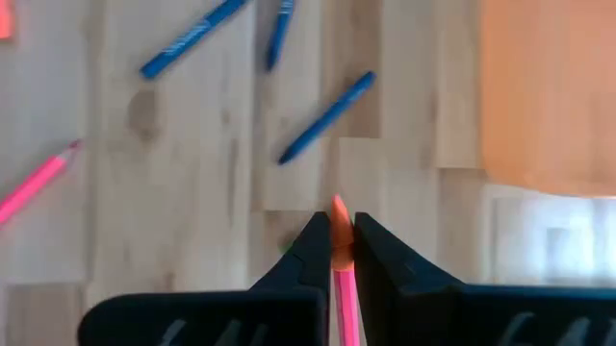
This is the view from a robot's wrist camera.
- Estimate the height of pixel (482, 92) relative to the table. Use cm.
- Its height is 0.0 cm.
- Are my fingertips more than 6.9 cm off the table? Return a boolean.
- true
